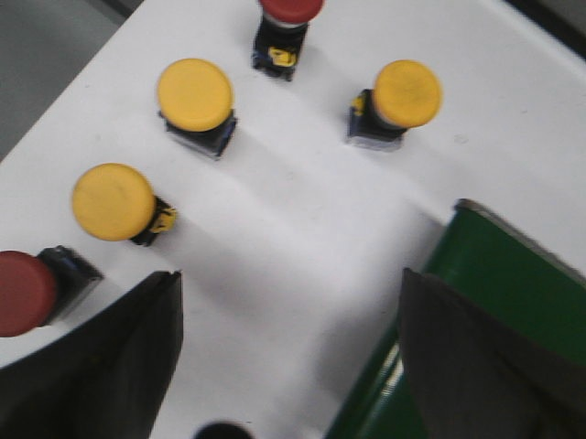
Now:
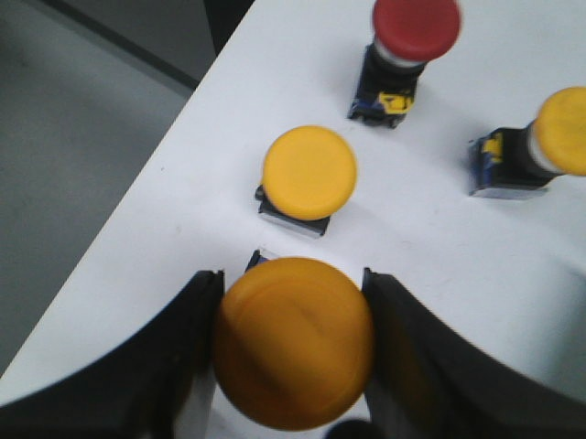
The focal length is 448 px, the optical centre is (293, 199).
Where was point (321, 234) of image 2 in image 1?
[218, 155]
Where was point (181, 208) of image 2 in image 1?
[101, 122]
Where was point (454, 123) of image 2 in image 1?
[342, 83]
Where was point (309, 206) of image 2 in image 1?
[190, 120]
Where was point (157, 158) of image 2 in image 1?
[84, 77]
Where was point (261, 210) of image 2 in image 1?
[167, 129]
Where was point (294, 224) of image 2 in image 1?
[192, 143]
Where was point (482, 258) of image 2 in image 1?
[347, 194]
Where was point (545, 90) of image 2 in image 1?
hidden
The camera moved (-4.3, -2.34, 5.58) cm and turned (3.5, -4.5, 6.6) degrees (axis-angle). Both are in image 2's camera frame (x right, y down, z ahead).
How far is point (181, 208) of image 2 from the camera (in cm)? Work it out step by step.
Same point in image 1: (101, 122)
Lens distortion: small
Corrected for the turn = (101, 122) rotated by (-3.5, 4.5, -6.6) degrees = (137, 171)
Disparity in x = 137 - 181 = -44 px
Pixels from centre = 137 - 293 = -156 px
Depth = (focal length * move right - pixels from centre * move ahead) / disparity = (448 * (-4.3) - (-156) * 5.58) / (-44) = (-1926.4 - (-870.48)) / (-44) = -1055.92 / (-44) = 24.0 cm
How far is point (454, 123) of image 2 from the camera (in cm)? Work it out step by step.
Same point in image 1: (342, 83)
Lens distortion: small
Corrected for the turn = (342, 83) rotated by (-3.5, 4.5, -6.6) degrees = (365, 104)
Disparity in x = 365 - 454 = -89 px
Pixels from centre = 365 - 293 = 72 px
Depth = (focal length * move right - pixels from centre * move ahead) / disparity = (448 * (-4.3) - 72 * 5.58) / (-89) = (-1926.4 - 401.76) / (-89) = -2328.16 / (-89) = 26.2 cm
